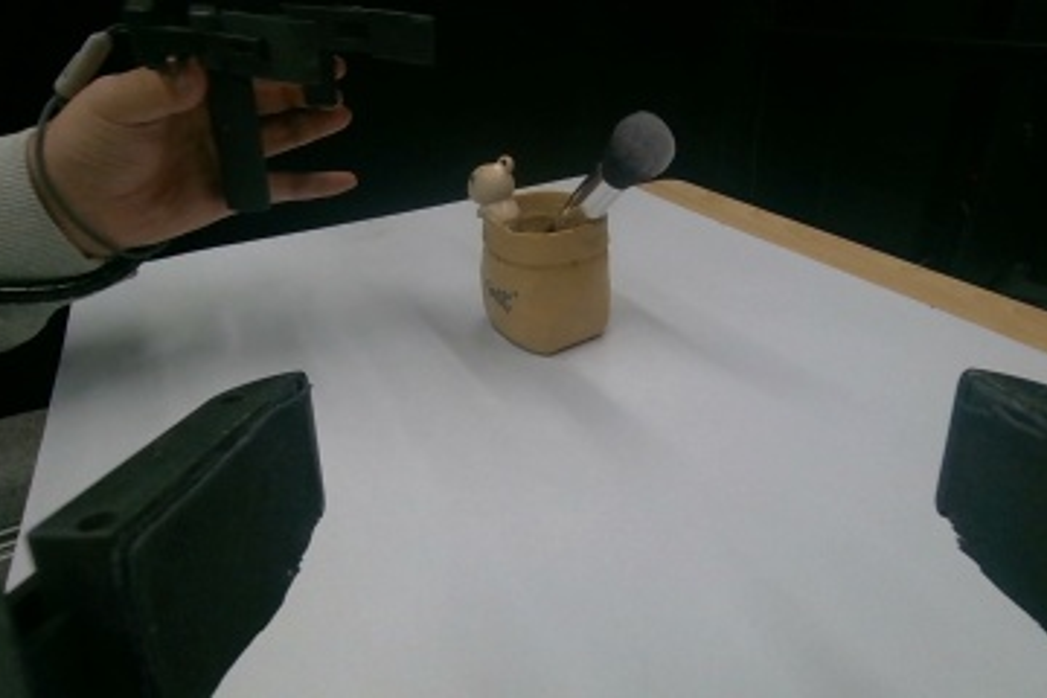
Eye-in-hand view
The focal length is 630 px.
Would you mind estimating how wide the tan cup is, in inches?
2.9 in

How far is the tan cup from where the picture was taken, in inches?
13.6 in

